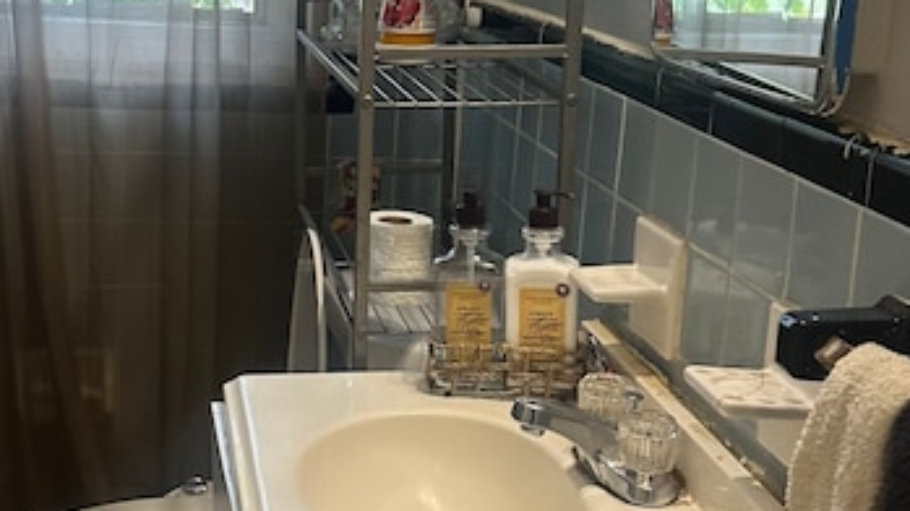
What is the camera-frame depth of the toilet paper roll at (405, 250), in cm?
186.3
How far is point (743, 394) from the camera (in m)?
1.141
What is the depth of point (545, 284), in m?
1.639
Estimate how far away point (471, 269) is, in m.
1.661
